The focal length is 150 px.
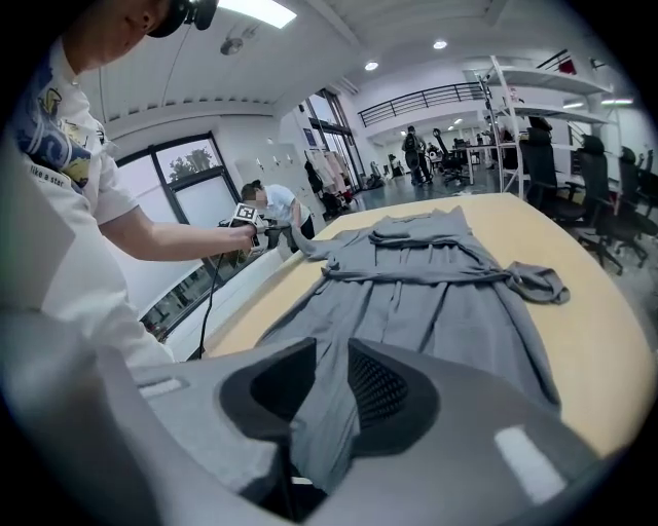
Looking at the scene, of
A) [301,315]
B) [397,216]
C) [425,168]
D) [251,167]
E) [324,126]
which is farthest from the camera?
[324,126]

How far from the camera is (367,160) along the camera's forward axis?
5681 mm

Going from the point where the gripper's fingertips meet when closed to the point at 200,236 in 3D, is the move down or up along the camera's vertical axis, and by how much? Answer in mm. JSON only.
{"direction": "up", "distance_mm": 121}

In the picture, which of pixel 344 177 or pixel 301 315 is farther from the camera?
pixel 344 177

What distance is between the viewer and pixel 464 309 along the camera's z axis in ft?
0.624

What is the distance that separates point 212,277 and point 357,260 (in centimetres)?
229.1

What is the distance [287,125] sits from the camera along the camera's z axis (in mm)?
2542

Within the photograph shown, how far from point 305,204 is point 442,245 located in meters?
2.358

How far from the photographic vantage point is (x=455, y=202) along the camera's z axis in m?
0.568

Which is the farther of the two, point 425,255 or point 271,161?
point 271,161

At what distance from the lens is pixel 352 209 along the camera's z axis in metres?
3.483

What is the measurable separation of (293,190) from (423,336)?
2.433m

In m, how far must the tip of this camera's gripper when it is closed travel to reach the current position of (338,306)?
0.202

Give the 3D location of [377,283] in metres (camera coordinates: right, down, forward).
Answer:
(0.102, 0.040, 0.327)

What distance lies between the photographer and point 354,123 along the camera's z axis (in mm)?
5152

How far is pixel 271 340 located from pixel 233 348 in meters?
0.126

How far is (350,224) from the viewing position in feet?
2.638

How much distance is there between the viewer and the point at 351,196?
12.335ft

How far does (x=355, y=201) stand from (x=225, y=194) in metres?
3.126

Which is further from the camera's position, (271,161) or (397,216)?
(271,161)

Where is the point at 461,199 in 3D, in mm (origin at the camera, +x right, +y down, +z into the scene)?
(625, -310, 583)

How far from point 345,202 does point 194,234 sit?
3.650m

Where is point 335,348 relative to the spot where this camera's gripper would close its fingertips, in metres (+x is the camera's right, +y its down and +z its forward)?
(0.015, 0.076, 0.114)

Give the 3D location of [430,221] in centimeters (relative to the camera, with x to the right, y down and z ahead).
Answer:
(35.1, -15.2, 48.2)

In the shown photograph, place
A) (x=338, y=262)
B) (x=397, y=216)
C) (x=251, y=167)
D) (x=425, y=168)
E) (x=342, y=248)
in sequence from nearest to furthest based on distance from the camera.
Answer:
(x=338, y=262), (x=342, y=248), (x=397, y=216), (x=251, y=167), (x=425, y=168)

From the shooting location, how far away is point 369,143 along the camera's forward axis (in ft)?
17.893

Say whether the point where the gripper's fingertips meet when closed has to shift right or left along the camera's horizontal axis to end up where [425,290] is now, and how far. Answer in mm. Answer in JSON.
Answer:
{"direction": "right", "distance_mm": 181}
